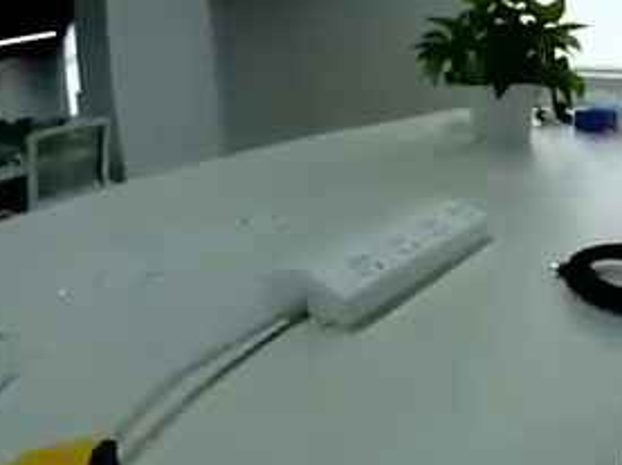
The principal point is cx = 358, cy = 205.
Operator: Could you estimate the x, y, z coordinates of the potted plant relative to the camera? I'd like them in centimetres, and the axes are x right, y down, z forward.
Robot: (27.3, -32.3, 87.2)
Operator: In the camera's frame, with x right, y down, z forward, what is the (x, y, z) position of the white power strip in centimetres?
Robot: (2.1, 3.0, 33.4)
